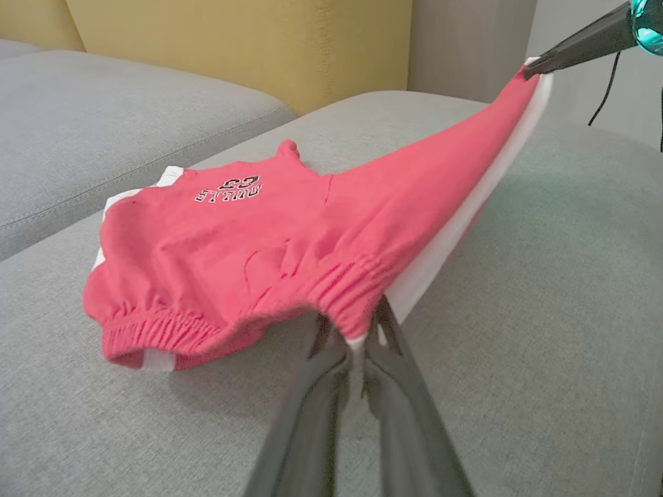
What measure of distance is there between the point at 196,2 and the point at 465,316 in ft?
2.996

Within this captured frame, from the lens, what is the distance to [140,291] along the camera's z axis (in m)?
0.200

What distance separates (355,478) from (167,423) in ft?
0.326

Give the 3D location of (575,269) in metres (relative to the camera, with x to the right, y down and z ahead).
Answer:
(0.192, 0.016, 0.283)

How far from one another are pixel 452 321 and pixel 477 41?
78.5 centimetres

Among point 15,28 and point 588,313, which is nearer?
point 588,313

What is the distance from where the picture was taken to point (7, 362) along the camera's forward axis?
0.753 feet

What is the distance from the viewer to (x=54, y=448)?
18.4 cm

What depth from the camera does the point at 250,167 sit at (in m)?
0.396

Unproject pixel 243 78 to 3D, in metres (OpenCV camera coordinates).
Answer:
(-0.189, -0.370, 0.851)

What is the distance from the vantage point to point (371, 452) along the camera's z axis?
0.586ft

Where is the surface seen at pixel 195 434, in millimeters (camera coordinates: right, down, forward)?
(-68, 94, 187)

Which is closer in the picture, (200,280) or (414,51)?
(200,280)

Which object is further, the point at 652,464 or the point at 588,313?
the point at 588,313

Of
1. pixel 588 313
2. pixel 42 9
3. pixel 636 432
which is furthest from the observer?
pixel 42 9

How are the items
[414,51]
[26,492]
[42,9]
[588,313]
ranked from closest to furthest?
[26,492] < [588,313] < [414,51] < [42,9]

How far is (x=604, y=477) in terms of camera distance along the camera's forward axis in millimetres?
175

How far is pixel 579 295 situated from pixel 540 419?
4.51 inches

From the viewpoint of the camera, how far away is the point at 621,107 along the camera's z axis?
0.858 meters

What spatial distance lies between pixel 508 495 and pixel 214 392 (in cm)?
15.8

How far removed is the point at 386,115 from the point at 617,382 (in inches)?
16.78

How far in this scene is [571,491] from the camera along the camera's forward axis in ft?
0.556

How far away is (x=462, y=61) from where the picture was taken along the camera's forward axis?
2.760 feet
